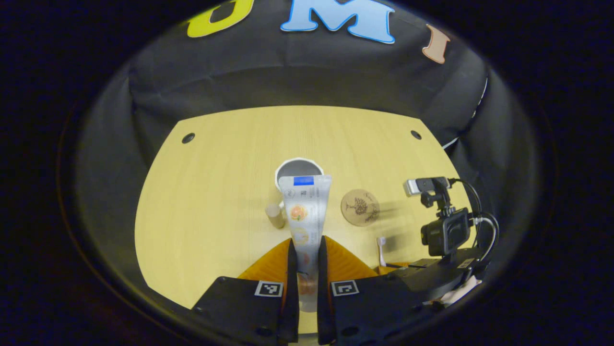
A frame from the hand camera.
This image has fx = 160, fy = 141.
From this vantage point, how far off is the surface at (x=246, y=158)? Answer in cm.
It's about 40.9 cm away.
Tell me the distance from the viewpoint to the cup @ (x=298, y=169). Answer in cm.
About 30.6 cm from the camera.
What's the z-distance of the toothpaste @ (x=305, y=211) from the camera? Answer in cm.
Close to 10.6 cm.
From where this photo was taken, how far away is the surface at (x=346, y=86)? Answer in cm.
Roughly 48.8 cm from the viewpoint.
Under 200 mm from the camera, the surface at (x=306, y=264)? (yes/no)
Yes.
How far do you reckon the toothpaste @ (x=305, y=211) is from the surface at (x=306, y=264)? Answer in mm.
Looks like 59 mm.
